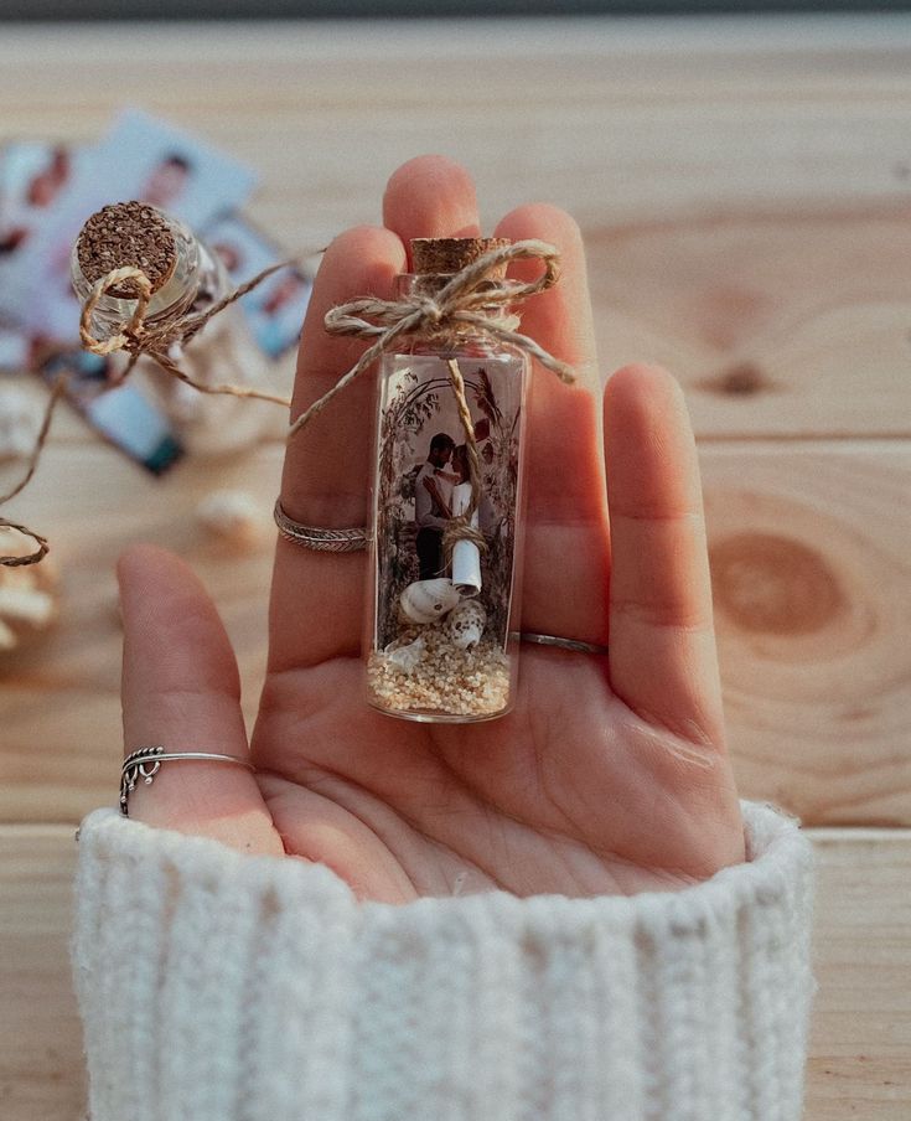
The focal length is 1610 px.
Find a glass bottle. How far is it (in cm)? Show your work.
Position in the image: (420, 502)
Opposite edges: (439, 722), (454, 238)
Span in pixels = √((454 − 439)² + (722 − 238)²) = 484 px
Physical span ≈ 7.6 cm
Distance from the camera = focal length × physical span ÷ span in pixels = 1610 × 7.6 ÷ 484 = 25.3 cm
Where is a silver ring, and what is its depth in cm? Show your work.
Position in the image: (154, 762)
Opposite edges: (120, 776), (250, 763)
Span in pixels = √((250 − 120)² + (776 − 763)²) = 131 px
Physical span ≈ 2.0 cm
Distance from the camera = focal length × physical span ÷ span in pixels = 1610 × 2.0 ÷ 131 = 24.6 cm
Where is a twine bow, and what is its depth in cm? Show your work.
Position in the image: (446, 313)
Opposite edges: (290, 427), (558, 275)
Span in pixels = √((558 − 290)² + (427 − 275)²) = 308 px
Physical span ≈ 4.6 cm
Distance from the camera = focal length × physical span ÷ span in pixels = 1610 × 4.6 ÷ 308 = 24.0 cm
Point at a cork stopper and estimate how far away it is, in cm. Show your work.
Position in the image: (127, 246)
Opposite edges: (77, 241), (176, 251)
Span in pixels = √((176 − 77)² + (251 − 241)²) = 100 px
Physical span ≈ 1.5 cm
Distance from the camera = focal length × physical span ÷ span in pixels = 1610 × 1.5 ÷ 100 = 24.1 cm
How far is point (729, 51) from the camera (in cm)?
32.3
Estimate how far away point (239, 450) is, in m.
0.31
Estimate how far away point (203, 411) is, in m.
0.30
